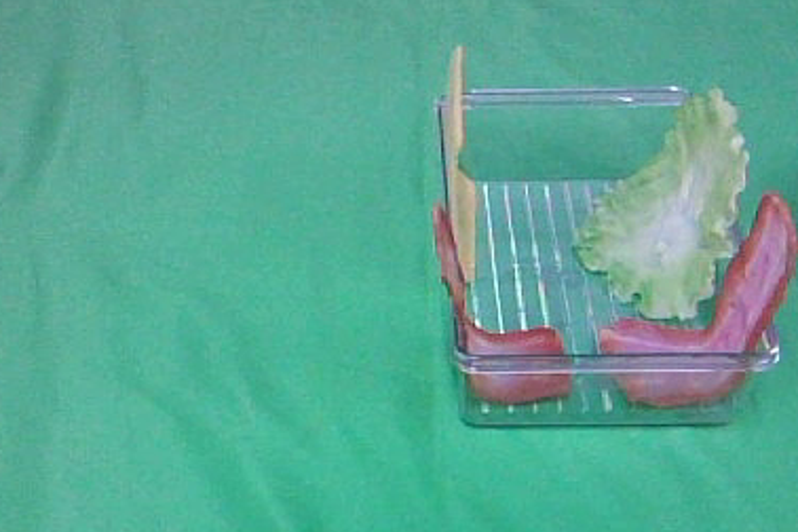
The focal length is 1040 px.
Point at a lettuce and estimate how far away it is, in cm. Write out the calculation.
Position in the image: (655, 233)
Edges: (614, 294), (744, 147)
Apparent size = √((744 - 614)² + (294 - 147)²) = 196 px
Actual size ≈ 8.9 cm
Distance = focal length · actual size / apparent size = 1040 · 8.9 / 196 = 47.2 cm
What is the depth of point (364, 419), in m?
0.463
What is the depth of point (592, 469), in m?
0.447
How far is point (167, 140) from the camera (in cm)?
59.3
